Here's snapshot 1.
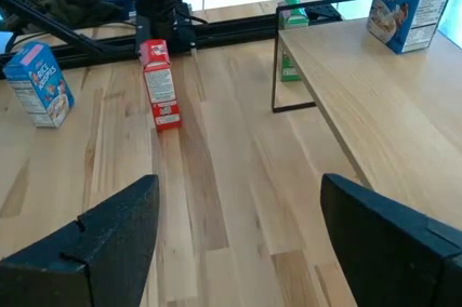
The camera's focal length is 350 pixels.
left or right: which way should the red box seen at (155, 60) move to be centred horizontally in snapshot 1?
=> right
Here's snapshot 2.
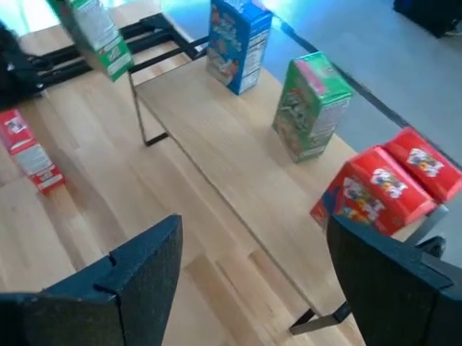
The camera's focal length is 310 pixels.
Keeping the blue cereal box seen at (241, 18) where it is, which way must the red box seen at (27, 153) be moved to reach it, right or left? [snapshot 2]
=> right
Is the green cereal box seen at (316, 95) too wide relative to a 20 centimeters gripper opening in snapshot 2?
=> No
